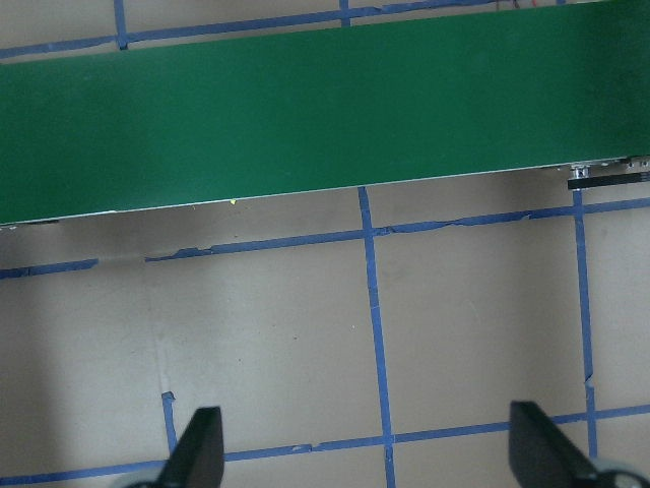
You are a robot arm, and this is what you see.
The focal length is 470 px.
[request] Please verify whether the lens is less than 100 cm from the surface at column 414, row 234.
[reply] yes
[request] Which one's nearer, the surface at column 119, row 119 or the surface at column 392, row 292?
[reply] the surface at column 119, row 119
[request] Can you tell me which is farther away, the surface at column 496, row 45 or the surface at column 494, row 216?
[reply] the surface at column 494, row 216
[request] The surface at column 403, row 291 — depth?
[reply] 53.5 cm
[request] depth of the surface at column 147, row 355
[reply] 53.6 cm
